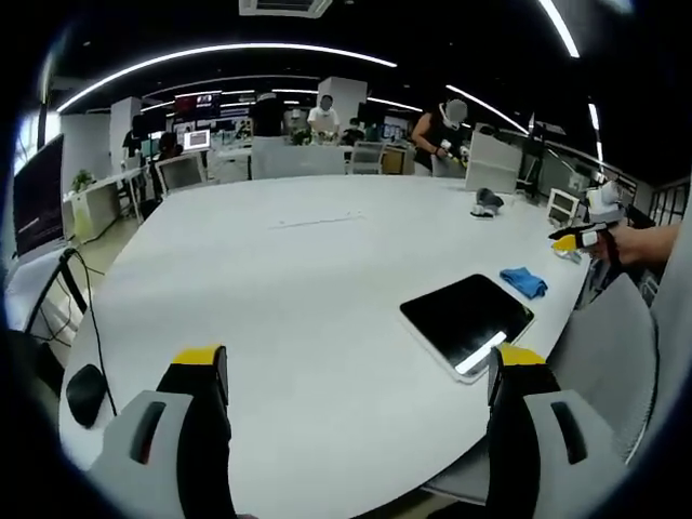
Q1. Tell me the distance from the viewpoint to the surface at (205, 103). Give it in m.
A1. 1.70

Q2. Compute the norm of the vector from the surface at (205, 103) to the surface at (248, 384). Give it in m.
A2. 2.83

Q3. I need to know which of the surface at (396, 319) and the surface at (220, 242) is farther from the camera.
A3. surface at (220, 242)

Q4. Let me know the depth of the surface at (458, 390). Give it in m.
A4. 0.23

